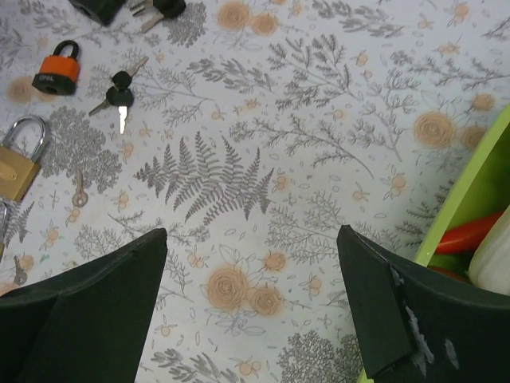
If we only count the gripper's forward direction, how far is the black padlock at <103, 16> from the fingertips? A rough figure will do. roughly 331 mm
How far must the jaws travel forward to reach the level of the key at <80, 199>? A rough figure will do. roughly 145 mm
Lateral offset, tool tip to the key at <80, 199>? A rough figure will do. left: 201 mm
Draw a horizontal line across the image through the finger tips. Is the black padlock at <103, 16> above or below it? above
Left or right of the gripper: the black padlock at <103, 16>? left
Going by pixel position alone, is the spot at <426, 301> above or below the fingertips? below
